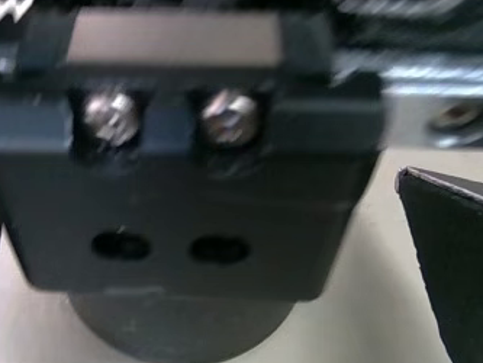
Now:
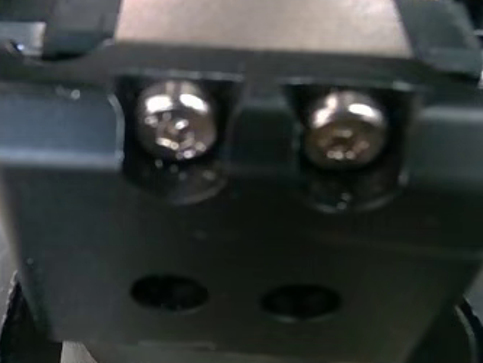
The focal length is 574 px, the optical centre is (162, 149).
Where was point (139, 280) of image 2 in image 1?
[96, 237]
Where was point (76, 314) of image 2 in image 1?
[56, 268]
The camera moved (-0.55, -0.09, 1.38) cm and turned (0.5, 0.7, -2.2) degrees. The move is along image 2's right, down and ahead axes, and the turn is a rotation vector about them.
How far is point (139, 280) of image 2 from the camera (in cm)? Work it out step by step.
Same point in image 1: (96, 237)
Lens distortion: small
With the camera's turn undone = (96, 237) rotated by (-0.5, -0.7, 2.2) degrees = (85, 240)
Parallax in x = 85 - 139 = -54 px
Pixels from centre = 85 - 162 = -77 px
Depth = (focal length · move right - pixels from centre · move ahead) / parallax = (574 · (-0.55) - (-77) · 1.38) / (-54) = (-315.7 - (-106.26)) / (-54) = -209.44 / (-54) = 3.9 cm
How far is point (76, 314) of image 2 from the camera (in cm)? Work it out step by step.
Same point in image 1: (56, 268)
Lens distortion: small
With the camera's turn undone = (56, 268) rotated by (-0.5, -0.7, 2.2) degrees = (44, 269)
Parallax in y = 269 - 314 = -45 px
Pixels from centre = 269 - 149 = 120 px
Depth = (focal length · move down - pixels from centre · move ahead) / parallax = (574 · (-0.09) - 120 · 1.38) / (-45) = (-51.66 - 165.6) / (-45) = -217.26 / (-45) = 4.8 cm
